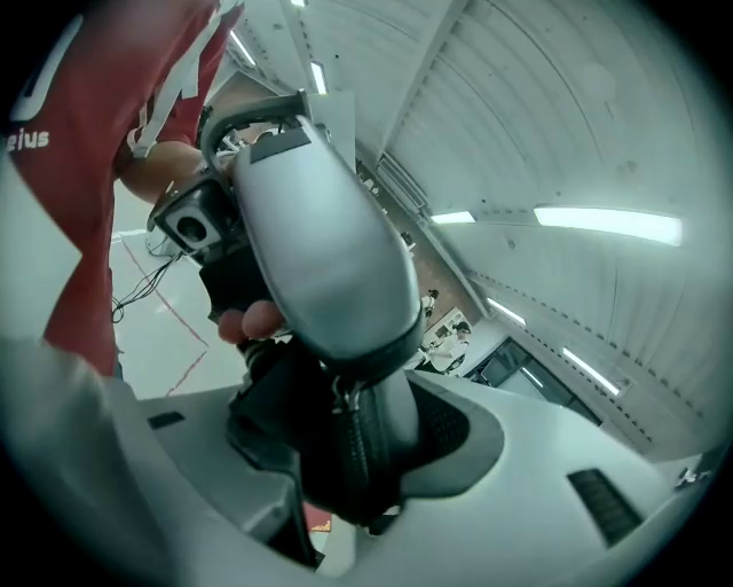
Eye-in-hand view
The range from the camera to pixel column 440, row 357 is 258.8 cm.
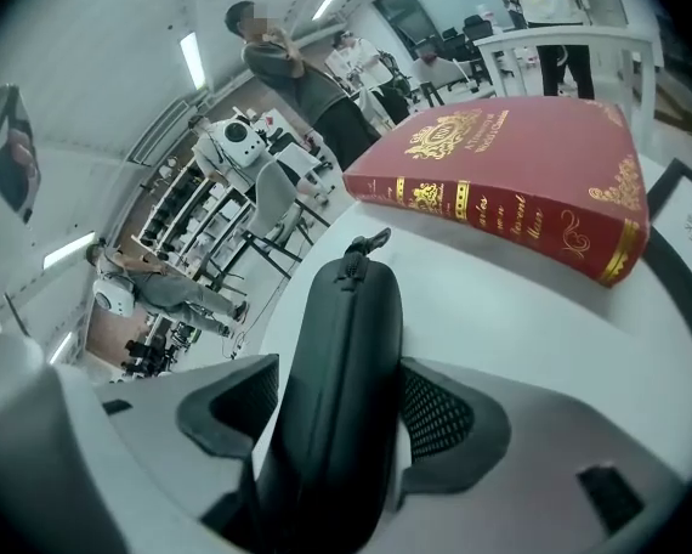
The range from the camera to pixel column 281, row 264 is 191.5 cm.
